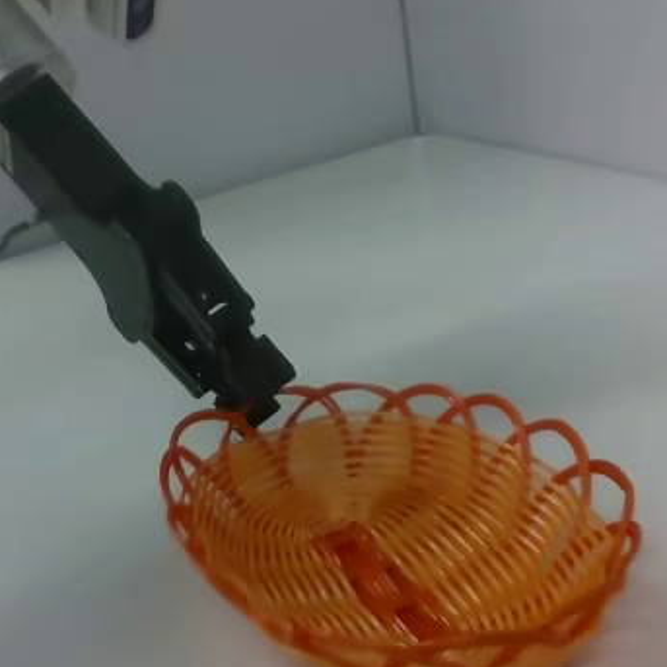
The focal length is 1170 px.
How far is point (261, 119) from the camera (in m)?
0.906
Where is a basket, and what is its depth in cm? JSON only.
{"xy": [477, 652], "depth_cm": 30.2}
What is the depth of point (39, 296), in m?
0.763
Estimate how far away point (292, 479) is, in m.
0.428
